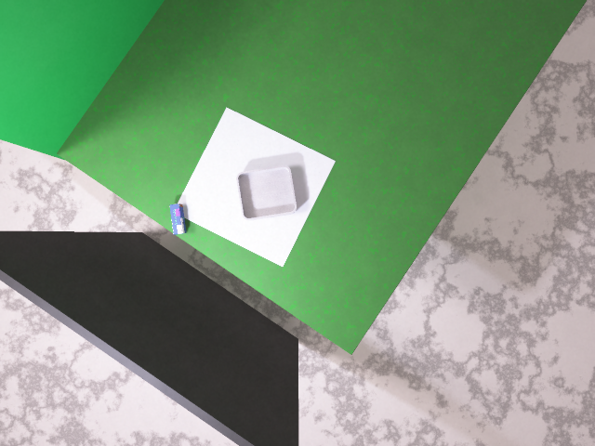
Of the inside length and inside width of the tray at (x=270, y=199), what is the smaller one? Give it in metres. 0.12 meters.
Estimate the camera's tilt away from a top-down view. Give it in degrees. 2°.
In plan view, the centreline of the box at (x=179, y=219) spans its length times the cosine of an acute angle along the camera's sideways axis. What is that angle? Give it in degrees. 82°.
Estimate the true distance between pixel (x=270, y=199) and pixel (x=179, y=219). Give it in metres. 0.25 meters.
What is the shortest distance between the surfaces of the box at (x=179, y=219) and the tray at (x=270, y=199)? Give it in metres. 0.16 meters.
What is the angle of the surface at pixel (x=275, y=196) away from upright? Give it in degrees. 90°.
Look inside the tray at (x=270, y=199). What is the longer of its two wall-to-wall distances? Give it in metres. 0.14 meters.
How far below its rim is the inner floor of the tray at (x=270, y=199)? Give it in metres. 0.03 meters.
